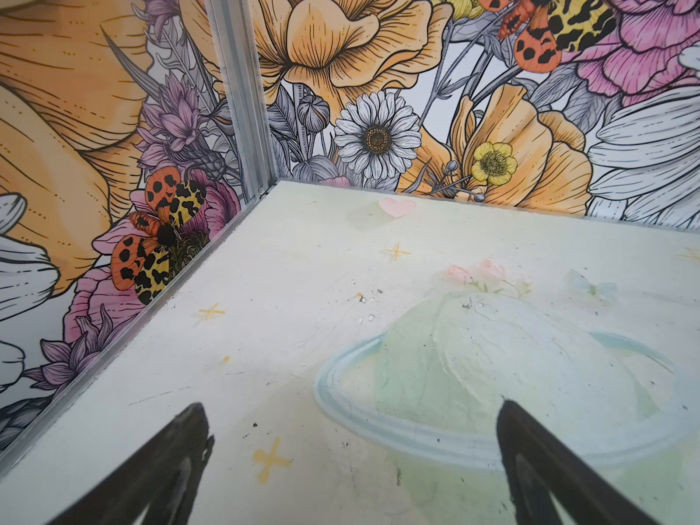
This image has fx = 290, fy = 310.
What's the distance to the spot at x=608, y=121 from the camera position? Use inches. ~13.3 inches
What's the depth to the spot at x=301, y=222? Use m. ~0.381 metres
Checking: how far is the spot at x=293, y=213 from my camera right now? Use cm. ~39.6 centimetres
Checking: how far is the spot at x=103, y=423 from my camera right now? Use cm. ~20.8 centimetres
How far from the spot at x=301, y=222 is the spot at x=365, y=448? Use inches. ~10.2 inches
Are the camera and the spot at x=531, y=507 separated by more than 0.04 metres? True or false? true
